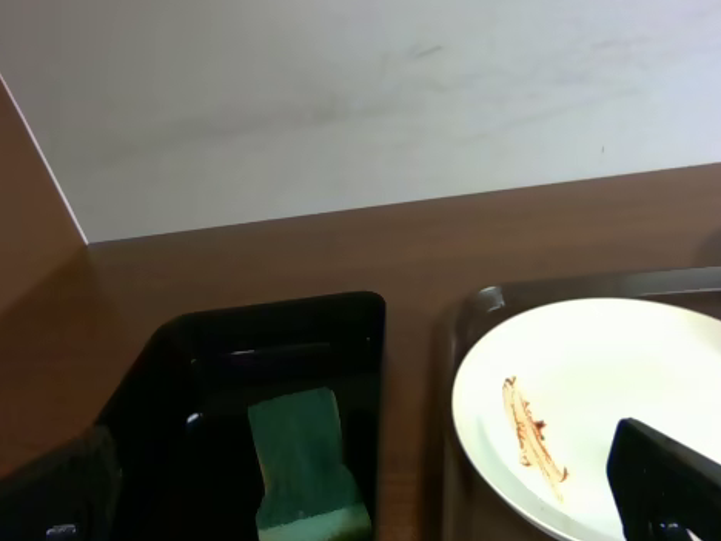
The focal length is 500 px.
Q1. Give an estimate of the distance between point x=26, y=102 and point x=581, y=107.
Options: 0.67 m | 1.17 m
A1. 0.67 m

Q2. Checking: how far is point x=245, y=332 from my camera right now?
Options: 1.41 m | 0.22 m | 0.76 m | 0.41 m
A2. 0.41 m

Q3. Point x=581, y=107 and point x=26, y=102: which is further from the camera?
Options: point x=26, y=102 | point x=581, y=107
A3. point x=26, y=102

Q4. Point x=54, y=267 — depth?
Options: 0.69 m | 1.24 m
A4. 0.69 m

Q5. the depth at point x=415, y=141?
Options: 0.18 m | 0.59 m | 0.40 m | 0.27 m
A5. 0.59 m

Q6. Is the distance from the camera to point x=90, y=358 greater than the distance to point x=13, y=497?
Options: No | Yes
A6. Yes

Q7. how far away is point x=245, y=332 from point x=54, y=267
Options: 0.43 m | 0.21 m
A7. 0.43 m

